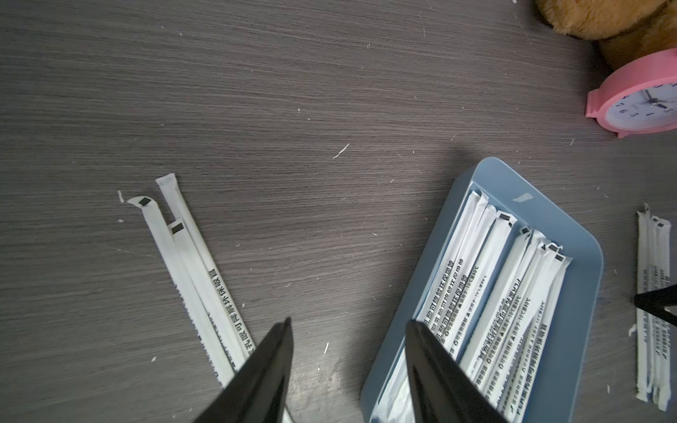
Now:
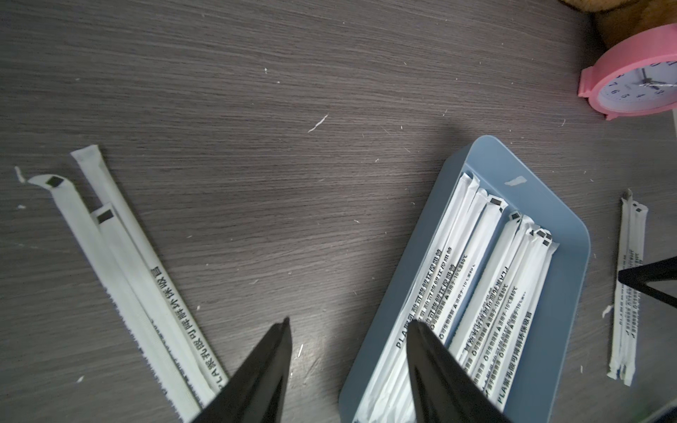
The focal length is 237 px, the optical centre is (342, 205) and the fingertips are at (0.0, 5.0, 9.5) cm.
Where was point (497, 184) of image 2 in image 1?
[506, 201]
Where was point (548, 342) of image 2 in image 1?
[565, 354]
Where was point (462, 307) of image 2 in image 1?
[475, 315]
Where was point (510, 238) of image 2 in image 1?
[521, 252]
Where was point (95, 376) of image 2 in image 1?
[164, 357]
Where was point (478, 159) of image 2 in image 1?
[484, 178]
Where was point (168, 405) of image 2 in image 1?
[218, 387]
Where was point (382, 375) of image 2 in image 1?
[400, 376]
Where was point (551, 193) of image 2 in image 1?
[559, 209]
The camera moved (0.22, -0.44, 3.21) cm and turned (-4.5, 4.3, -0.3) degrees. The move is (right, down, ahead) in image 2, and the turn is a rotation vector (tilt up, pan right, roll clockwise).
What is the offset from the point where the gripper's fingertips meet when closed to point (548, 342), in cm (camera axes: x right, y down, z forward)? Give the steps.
Same point in image 1: (565, 354)
Lens distortion: small
With the camera's turn undone = (565, 354) rotated by (4.5, -4.3, 0.3) degrees = (525, 322)
Parallax in x = 525 - 548 = -23 px
Pixels from centre = 525 - 342 = 183 px
Depth = (focal length · move right - pixels from centre · move ahead) / parallax = (237 · 0.22 - 183 · 3.21) / (-23) = (52.14 - 587.43) / (-23) = -535.29 / (-23) = 23.3 cm
Right of the camera ≈ 20.3 cm
Down from the camera ≈ 12.8 cm
Offset = (right, down, depth) - fingertips = (20.3, 12.8, 23.3) - (0.0, 5.0, 9.5) = (20.3, 7.8, 13.8) cm
Between the fingers? no
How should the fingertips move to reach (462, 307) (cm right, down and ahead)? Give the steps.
Same point in image 1: (475, 315)
Lens distortion: small
With the camera's turn undone = (475, 315) rotated by (4.5, -4.3, 0.3) degrees = (448, 290)
Parallax in y = 290 - 307 = -17 px
Pixels from centre = 290 - 205 = 85 px
Depth = (focal length · move down - pixels from centre · move ahead) / parallax = (237 · (-0.44) - 85 · 3.21) / (-17) = (-104.28 - 272.85) / (-17) = -377.13 / (-17) = 22.2 cm
Right of the camera ≈ 11.2 cm
Down from the camera ≈ 9.0 cm
Offset = (right, down, depth) - fingertips = (11.2, 9.0, 22.2) - (0.0, 5.0, 9.5) = (11.2, 4.0, 12.7) cm
Between the fingers? no
